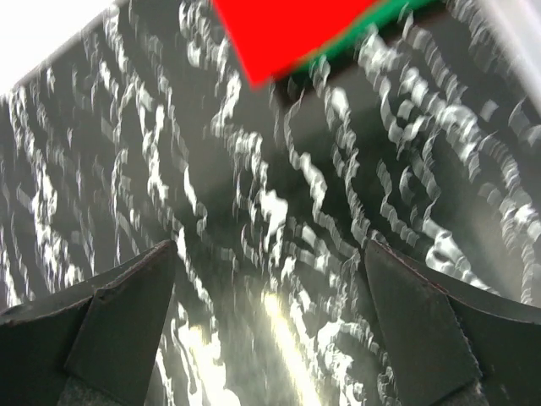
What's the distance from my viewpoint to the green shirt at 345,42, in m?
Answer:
0.330 m
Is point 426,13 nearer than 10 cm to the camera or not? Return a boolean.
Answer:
false
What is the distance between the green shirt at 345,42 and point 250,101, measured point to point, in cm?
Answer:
11.6 cm
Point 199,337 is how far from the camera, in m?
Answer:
0.383 m
